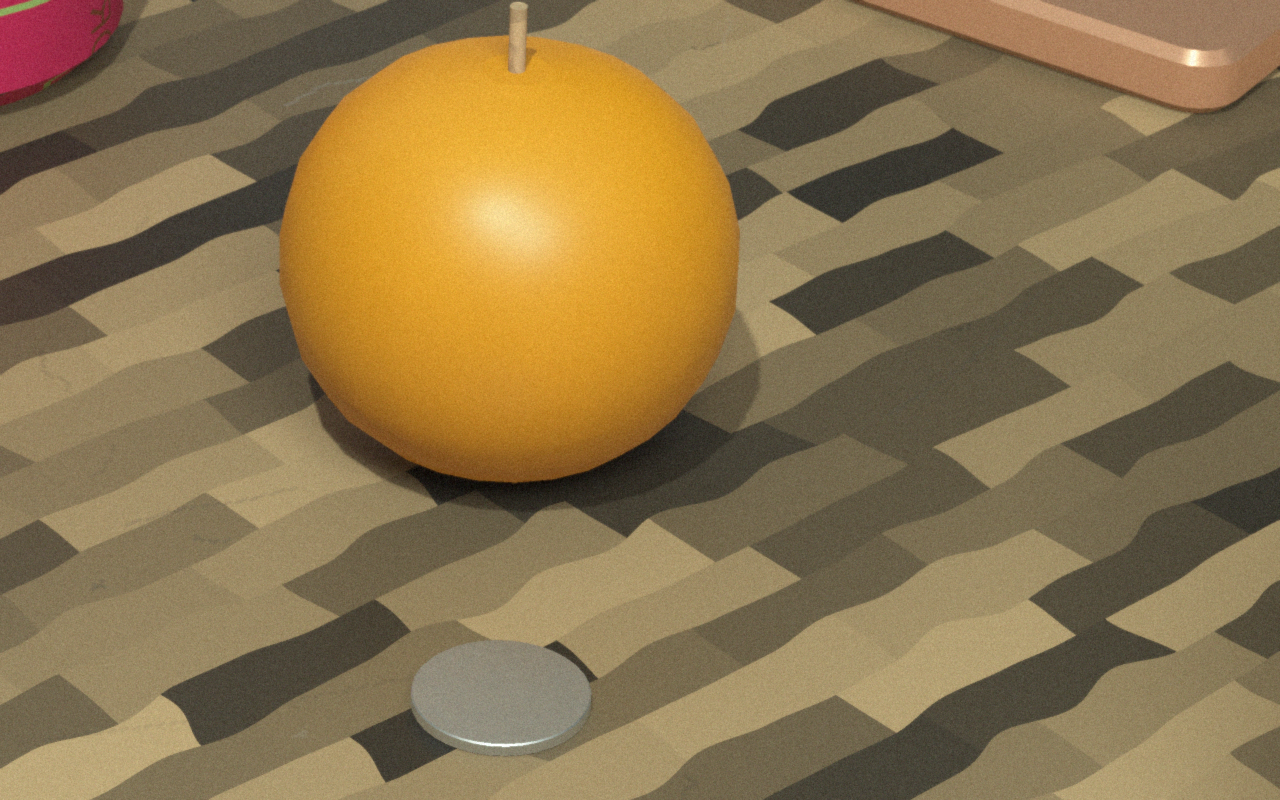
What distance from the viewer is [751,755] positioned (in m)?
0.618

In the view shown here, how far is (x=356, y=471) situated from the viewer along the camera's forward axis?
67.3cm

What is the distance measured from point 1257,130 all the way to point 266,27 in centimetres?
17.2

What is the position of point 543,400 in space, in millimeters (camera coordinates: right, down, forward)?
(-14, 0, 641)

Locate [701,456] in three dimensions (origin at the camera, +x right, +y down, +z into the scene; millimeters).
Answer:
(9, 8, 681)

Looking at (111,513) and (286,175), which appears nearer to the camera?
(111,513)

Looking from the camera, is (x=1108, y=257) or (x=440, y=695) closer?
(x=440, y=695)

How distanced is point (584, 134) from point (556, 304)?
0.083 ft

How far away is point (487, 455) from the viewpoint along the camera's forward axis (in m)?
0.650

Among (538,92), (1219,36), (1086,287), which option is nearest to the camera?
(538,92)

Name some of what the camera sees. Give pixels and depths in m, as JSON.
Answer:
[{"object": "coin", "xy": [500, 698], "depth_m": 0.623}]

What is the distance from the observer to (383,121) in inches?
25.42

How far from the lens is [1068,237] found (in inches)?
29.19

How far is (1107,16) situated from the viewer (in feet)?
2.568

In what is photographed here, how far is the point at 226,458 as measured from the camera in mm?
674

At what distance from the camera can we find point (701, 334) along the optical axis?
652 millimetres

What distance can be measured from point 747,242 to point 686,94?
5.1 centimetres

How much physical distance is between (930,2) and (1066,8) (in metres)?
0.026
